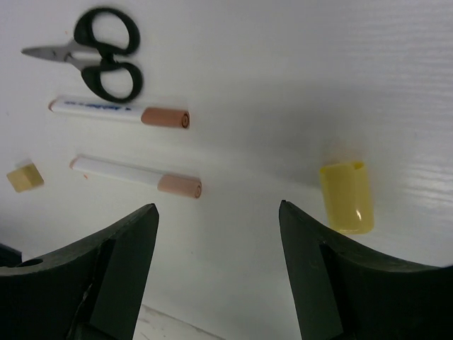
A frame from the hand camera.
The true width of the small yellow cap at column 345, row 184 is 2.4 cm.
Between the yellow eraser at column 24, row 178 and the small yellow cap at column 345, row 184, the nearer to the camera turns out to be the small yellow cap.
Going straight from the small yellow cap at column 345, row 184 to the yellow eraser at column 24, row 178 covers 29.2 cm.
